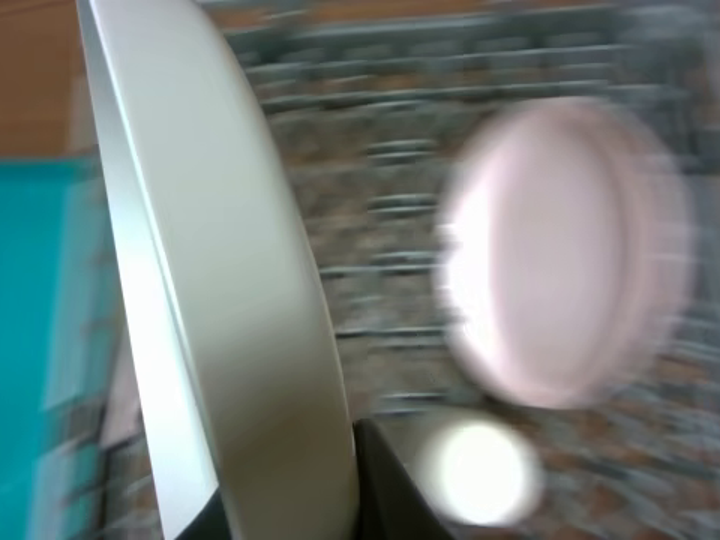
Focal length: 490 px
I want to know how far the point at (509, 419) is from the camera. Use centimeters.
38.5 centimeters.
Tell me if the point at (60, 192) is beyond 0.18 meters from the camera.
Yes.
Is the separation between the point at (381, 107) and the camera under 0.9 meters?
Yes.
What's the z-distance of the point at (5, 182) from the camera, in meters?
0.450 meters.
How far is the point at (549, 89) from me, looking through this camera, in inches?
17.2 inches.
